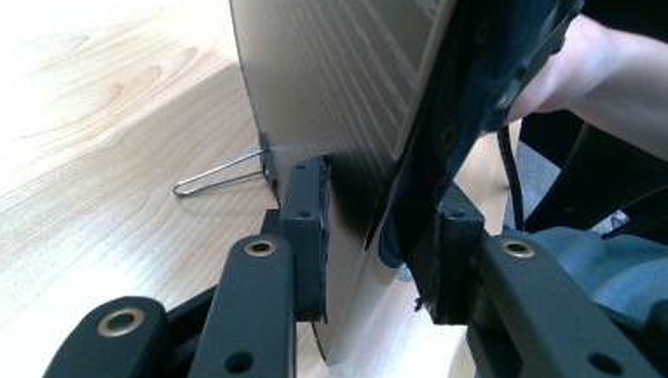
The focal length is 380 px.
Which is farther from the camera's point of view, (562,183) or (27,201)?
(562,183)

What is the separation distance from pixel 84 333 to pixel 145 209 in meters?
0.214

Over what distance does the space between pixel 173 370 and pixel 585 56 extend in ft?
0.796

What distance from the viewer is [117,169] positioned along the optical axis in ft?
0.855

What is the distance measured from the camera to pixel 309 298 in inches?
3.34

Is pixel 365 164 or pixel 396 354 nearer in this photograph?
pixel 365 164

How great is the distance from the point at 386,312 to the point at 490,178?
8.91 inches

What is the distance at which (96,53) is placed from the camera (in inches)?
12.53

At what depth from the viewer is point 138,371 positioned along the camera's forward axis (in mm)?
51

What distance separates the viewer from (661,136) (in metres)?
0.274

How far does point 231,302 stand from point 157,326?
0.012 meters

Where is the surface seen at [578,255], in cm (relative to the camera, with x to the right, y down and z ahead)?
(21.8, 5.9, 34.0)

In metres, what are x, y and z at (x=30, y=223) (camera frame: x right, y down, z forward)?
(-0.180, 0.021, 0.220)

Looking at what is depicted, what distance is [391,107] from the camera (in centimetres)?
7.3

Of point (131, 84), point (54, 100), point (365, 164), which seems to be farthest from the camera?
point (131, 84)

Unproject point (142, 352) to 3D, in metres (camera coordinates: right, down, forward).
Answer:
(-0.028, 0.024, 0.054)

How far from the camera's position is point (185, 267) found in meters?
0.238

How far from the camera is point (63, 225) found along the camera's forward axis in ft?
0.741

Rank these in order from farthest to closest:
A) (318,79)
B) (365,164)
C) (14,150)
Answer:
(14,150) → (318,79) → (365,164)

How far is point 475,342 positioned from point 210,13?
0.438 meters

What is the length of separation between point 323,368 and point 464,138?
203 mm

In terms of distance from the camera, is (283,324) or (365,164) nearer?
(283,324)

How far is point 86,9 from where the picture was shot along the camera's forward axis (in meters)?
0.346
